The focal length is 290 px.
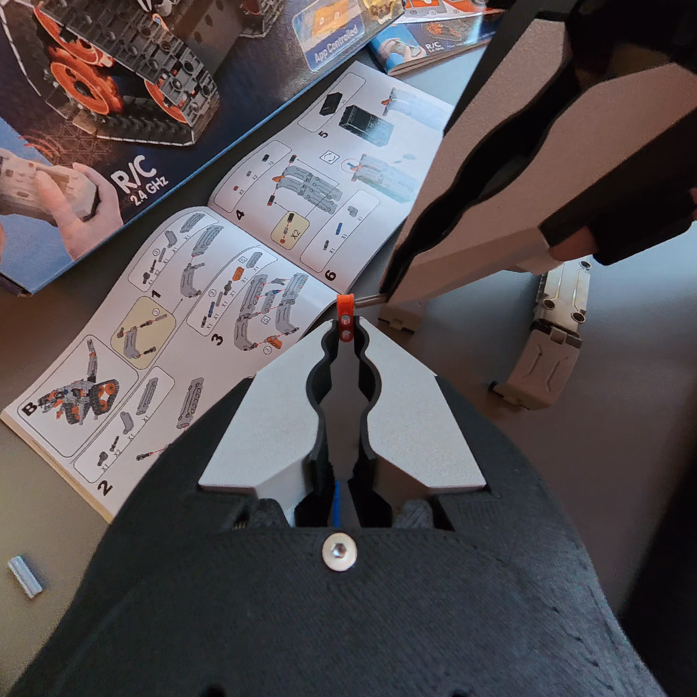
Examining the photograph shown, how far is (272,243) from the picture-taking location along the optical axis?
20.0 centimetres

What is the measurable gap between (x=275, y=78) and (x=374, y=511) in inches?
10.51

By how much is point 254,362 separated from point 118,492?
0.102 metres

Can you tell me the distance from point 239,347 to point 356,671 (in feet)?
0.502

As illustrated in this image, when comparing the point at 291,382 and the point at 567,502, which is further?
the point at 567,502

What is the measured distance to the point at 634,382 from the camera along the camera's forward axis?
0.171 meters

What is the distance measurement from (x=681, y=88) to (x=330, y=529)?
126mm

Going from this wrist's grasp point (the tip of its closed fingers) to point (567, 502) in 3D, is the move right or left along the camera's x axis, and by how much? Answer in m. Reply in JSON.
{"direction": "right", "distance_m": 0.117}

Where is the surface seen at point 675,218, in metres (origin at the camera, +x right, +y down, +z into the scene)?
(0.096, -0.038, 0.086)

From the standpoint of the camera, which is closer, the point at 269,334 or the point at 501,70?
the point at 501,70

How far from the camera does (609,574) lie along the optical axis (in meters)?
0.146

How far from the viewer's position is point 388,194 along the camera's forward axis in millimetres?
207

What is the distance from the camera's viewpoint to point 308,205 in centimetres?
20.2

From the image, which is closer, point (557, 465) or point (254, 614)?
point (254, 614)

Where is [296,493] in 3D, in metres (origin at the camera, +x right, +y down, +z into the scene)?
(-0.013, 0.035, 0.072)

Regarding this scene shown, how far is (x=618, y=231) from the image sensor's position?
0.092m

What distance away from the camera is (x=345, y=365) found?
179mm

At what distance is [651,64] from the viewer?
0.280ft

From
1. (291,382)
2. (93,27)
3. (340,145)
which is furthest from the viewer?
(340,145)

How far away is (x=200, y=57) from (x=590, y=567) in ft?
0.854

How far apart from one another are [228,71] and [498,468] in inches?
9.46

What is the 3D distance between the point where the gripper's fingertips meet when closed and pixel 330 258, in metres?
0.060

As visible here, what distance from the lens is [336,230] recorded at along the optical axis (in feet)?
0.641

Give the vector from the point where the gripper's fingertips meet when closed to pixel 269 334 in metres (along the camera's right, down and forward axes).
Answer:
(-0.045, 0.006, 0.016)

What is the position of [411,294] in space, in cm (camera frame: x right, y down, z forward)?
(2.7, -2.3, 12.6)

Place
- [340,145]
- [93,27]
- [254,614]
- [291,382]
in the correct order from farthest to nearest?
[340,145], [93,27], [291,382], [254,614]

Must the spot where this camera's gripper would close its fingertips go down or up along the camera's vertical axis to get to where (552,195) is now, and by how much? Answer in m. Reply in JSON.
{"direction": "up", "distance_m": 0.030}
